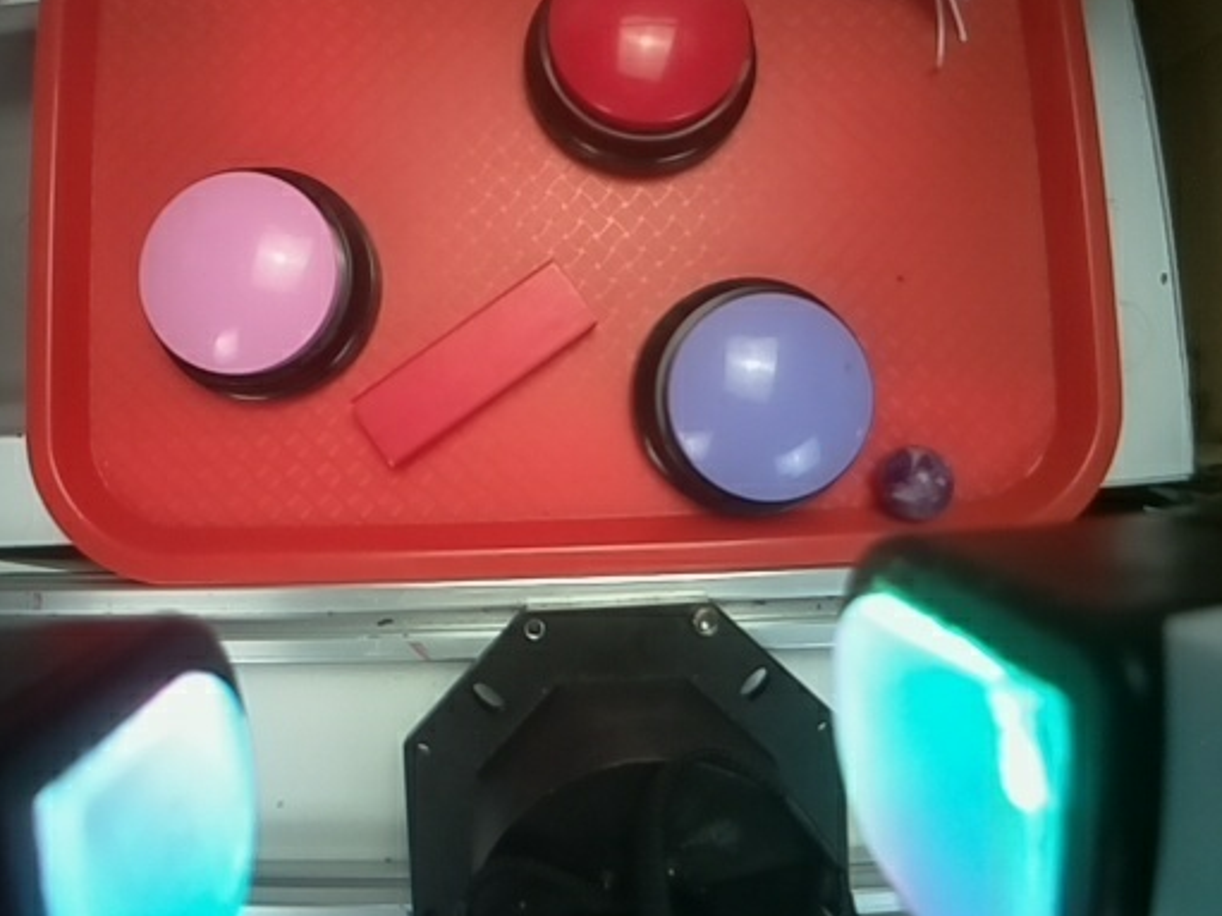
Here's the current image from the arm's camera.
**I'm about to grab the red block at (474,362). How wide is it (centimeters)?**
2.9 cm

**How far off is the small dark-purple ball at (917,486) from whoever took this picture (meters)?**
0.278 m

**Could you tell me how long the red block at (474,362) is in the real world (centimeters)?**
9.3 cm

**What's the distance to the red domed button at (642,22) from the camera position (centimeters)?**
27.2 cm

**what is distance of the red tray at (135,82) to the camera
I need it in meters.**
0.311 m

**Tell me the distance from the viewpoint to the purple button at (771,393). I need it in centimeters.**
26.5 cm

